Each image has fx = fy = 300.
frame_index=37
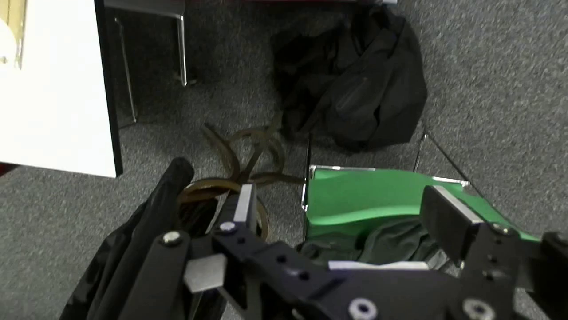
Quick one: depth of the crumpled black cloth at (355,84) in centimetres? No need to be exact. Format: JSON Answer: {"answer_cm": 106}
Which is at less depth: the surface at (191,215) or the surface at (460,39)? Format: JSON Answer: {"answer": "surface at (191,215)"}
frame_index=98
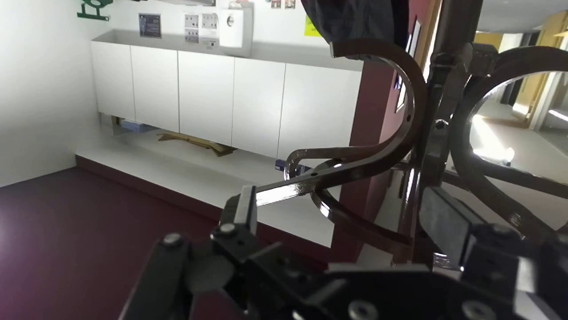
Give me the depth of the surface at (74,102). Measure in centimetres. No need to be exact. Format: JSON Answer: {"answer_cm": 313}
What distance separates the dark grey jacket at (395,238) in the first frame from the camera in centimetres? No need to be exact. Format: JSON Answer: {"answer_cm": 100}
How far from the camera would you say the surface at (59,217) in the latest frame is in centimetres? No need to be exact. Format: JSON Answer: {"answer_cm": 241}
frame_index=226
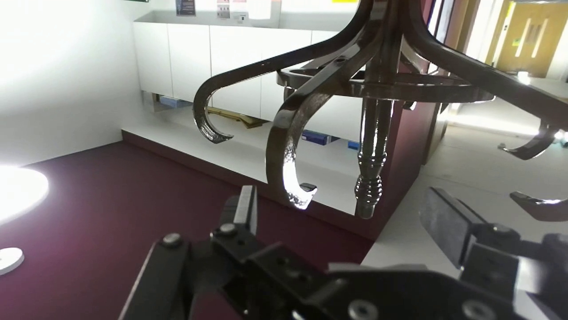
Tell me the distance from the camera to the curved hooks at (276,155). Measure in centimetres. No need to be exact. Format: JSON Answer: {"answer_cm": 23}
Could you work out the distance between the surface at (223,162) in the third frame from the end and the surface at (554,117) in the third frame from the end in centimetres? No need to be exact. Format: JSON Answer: {"answer_cm": 135}
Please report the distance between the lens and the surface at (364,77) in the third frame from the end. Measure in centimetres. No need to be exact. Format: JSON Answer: {"answer_cm": 105}
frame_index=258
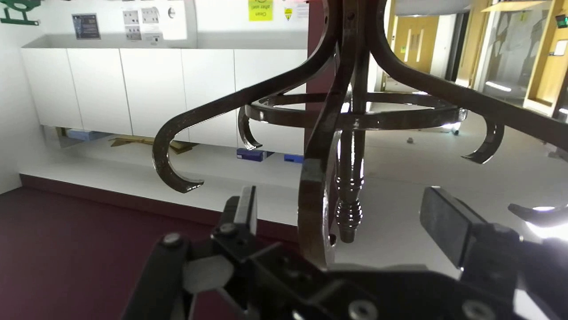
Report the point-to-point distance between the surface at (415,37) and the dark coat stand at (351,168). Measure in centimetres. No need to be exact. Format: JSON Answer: {"answer_cm": 1171}
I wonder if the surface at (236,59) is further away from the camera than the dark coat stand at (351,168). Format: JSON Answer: {"answer": true}
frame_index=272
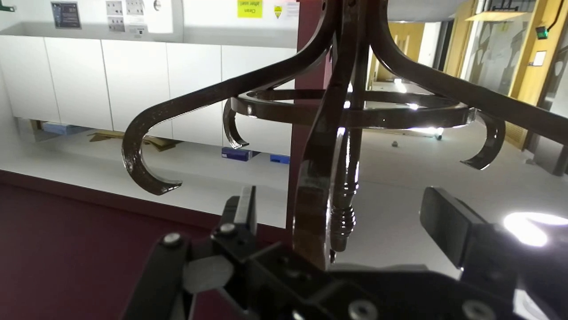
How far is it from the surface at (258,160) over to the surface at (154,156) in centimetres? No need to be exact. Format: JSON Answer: {"answer_cm": 108}
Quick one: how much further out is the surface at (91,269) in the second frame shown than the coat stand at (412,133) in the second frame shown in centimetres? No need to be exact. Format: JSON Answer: {"answer_cm": 157}
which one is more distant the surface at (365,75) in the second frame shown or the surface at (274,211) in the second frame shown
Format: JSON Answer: {"answer": "surface at (274,211) in the second frame shown"}
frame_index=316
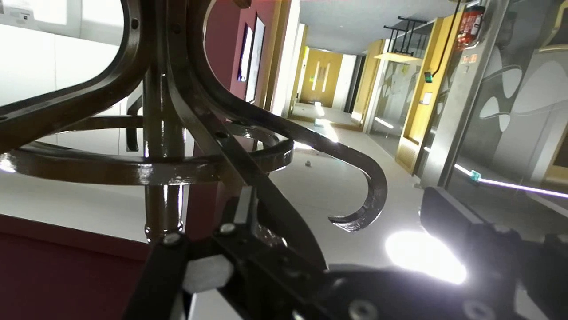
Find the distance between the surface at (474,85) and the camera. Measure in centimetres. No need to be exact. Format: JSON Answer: {"answer_cm": 417}
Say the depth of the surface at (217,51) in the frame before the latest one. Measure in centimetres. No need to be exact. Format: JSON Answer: {"answer_cm": 213}
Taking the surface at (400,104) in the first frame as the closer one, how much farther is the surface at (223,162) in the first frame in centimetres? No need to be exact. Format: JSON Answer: {"answer_cm": 31}
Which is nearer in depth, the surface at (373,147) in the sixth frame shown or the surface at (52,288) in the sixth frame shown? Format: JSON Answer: {"answer": "surface at (52,288) in the sixth frame shown"}
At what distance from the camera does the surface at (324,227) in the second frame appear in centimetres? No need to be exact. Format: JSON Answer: {"answer_cm": 227}
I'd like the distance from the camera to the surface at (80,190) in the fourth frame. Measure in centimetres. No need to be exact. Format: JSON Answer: {"answer_cm": 274}
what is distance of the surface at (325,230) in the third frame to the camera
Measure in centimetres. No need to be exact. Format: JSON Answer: {"answer_cm": 218}
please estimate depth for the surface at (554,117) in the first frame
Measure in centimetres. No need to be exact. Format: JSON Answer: {"answer_cm": 119}
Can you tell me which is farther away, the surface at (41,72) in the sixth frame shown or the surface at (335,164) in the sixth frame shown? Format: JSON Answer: {"answer": "surface at (335,164) in the sixth frame shown"}
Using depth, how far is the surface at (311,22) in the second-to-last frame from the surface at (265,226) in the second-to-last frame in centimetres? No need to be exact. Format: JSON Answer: {"answer_cm": 131}
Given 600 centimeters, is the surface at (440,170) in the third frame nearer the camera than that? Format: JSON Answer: {"answer": true}
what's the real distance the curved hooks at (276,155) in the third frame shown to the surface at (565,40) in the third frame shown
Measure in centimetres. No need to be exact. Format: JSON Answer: {"answer_cm": 1202}
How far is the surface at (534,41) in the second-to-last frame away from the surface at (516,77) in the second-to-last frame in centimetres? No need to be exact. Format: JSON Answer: {"answer_cm": 58}
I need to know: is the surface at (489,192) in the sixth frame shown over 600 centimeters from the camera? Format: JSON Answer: {"answer": false}
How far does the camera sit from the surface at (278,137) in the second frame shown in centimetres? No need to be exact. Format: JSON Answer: {"answer_cm": 236}
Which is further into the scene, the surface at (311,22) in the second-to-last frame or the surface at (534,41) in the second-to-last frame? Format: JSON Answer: {"answer": "surface at (534,41) in the second-to-last frame"}
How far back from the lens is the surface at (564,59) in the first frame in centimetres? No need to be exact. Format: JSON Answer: {"answer_cm": 112}
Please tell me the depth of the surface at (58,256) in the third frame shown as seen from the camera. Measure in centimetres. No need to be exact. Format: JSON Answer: {"answer_cm": 183}
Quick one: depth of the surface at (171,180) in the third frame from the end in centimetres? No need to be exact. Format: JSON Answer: {"answer_cm": 38}
